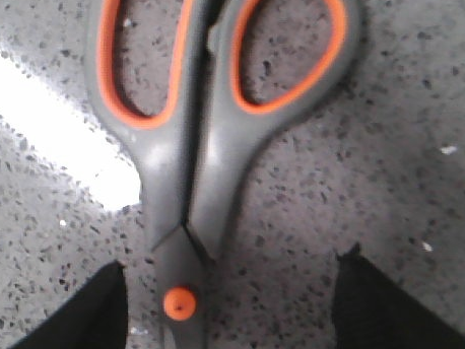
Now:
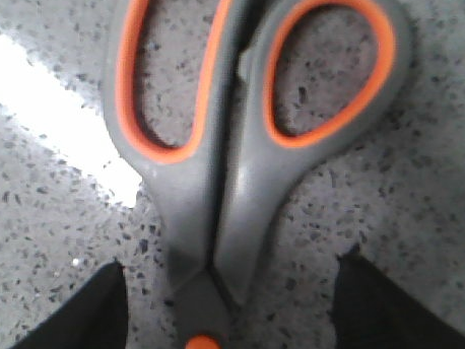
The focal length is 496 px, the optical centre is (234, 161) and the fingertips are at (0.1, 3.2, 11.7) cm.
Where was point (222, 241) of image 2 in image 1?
[196, 200]
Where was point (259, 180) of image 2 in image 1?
[228, 144]
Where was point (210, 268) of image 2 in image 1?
[186, 226]
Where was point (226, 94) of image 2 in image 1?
[198, 67]
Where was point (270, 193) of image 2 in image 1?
[239, 156]
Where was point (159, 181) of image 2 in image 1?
[138, 145]
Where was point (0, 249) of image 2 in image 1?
out of view
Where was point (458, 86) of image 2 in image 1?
[405, 59]
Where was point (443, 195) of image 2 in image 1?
[394, 158]
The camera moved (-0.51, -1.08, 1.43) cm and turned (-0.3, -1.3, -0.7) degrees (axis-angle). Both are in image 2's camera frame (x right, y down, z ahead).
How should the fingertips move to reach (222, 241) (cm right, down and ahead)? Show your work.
Match in image 1: (196, 200)
Lens distortion: small
Corrected for the turn = (196, 200) rotated by (0.3, 1.3, 0.7) degrees = (207, 197)
Parallax in y = 197 - 241 = -44 px
Pixels from centre = 197 - 161 = 36 px
Depth = (focal length × move down - pixels from centre × move ahead) / parallax = (496 × (-1.08) - 36 × 1.43) / (-44) = (-535.68 - 51.48) / (-44) = -587.16 / (-44) = 13.3 cm
Right of the camera = (x - centre x) × depth / focal length = (222 - 234) × 13.3 / 496 = -0.3 cm
Down from the camera = (y - centre y) × depth / focal length = (241 - 161) × 13.3 / 496 = 2.1 cm
From the fingertips = (right, down, depth) - fingertips = (-0.3, 2.1, 13.3) - (0.1, 3.2, 11.7) = (-0.4, -1.1, 1.6) cm
Between the fingers? no
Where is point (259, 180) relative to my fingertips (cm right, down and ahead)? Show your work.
Match in image 1: (228, 144)
Lens distortion: small
Corrected for the turn = (228, 144) rotated by (0.3, 1.3, 0.7) degrees = (239, 141)
Parallax in y = 141 - 180 = -39 px
Pixels from centre = 141 - 161 = -20 px
Depth = (focal length × move down - pixels from centre × move ahead) / parallax = (496 × (-1.08) - (-20) × 1.43) / (-39) = (-535.68 - (-28.6)) / (-39) = -507.08 / (-39) = 13.0 cm
Right of the camera = (x - centre x) × depth / focal length = (259 - 234) × 13.0 / 496 = 0.7 cm
Down from the camera = (y - centre y) × depth / focal length = (180 - 161) × 13.0 / 496 = 0.5 cm
From the fingertips = (right, down, depth) - fingertips = (0.7, 0.5, 13.0) - (0.1, 3.2, 11.7) = (0.6, -2.7, 1.3) cm
Between the fingers? no
